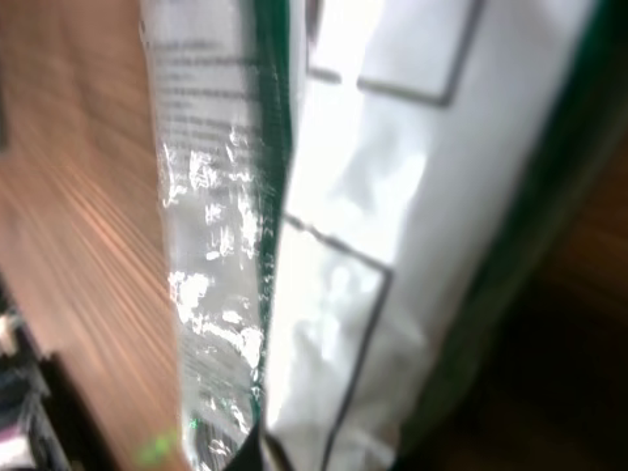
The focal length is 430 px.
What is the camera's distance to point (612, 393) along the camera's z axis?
6.3cm

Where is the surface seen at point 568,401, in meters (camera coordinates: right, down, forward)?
(0.041, 0.027, 0.068)

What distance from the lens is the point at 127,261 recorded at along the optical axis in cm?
20.5

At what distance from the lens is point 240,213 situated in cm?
12.3

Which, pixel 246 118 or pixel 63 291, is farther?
pixel 63 291

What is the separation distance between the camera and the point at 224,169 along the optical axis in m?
0.125

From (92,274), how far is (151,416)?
91 millimetres

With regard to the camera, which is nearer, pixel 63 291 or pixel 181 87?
pixel 181 87

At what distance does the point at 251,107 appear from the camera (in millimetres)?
110

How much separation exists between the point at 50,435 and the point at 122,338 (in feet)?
0.606

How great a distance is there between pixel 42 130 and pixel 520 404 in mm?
297

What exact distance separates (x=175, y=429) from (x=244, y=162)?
5.99 inches

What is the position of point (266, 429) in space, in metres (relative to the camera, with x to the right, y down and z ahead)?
(-0.007, 0.030, 0.066)

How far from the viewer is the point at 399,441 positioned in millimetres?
67

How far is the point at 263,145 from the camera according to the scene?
0.110 m

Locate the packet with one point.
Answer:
(402, 196)

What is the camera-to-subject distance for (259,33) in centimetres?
10.1

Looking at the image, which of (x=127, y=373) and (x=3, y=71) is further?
(x=3, y=71)
